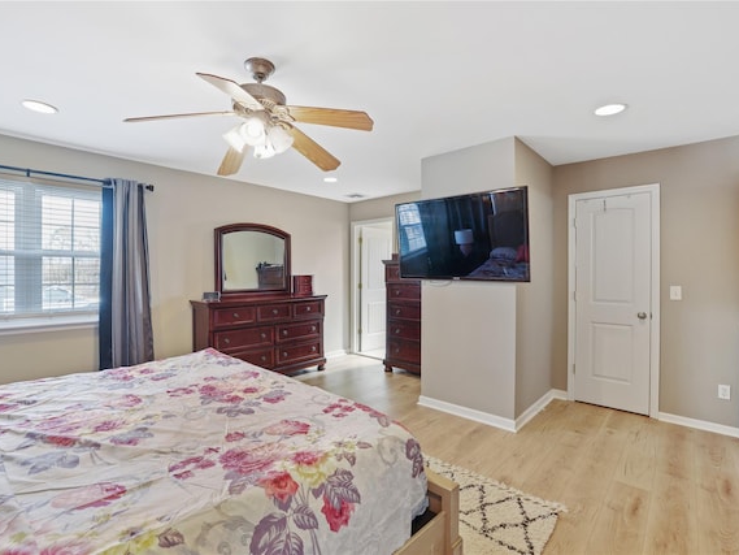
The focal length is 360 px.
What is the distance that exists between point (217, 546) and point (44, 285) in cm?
323

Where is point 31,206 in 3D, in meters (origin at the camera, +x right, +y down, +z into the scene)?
(-2.81, -0.59, 2.90)

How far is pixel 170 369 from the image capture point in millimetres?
2242

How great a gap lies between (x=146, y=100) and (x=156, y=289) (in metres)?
2.00

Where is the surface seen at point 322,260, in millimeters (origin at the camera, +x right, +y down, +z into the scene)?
(-696, -248, 5295)

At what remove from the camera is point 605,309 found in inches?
138

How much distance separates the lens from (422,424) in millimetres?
3112

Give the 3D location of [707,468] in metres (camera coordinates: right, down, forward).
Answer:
(2.21, 1.25, 2.45)

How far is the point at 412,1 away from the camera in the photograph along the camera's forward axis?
146 cm

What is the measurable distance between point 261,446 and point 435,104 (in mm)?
2193

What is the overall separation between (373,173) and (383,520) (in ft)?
11.2

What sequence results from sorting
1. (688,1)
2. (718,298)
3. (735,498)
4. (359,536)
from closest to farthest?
1. (359,536)
2. (688,1)
3. (735,498)
4. (718,298)

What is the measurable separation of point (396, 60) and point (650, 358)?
332 cm

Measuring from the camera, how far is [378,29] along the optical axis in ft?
5.30

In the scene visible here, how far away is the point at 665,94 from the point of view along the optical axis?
2.25m

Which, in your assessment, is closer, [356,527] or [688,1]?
[356,527]

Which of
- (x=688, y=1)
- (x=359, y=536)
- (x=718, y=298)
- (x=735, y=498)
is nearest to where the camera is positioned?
(x=359, y=536)

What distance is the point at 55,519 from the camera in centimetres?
88

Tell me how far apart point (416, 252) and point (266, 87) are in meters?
2.08

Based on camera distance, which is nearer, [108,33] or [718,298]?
[108,33]

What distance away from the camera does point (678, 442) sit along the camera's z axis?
9.26 ft

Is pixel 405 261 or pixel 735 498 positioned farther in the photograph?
pixel 405 261

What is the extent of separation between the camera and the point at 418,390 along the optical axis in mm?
3996
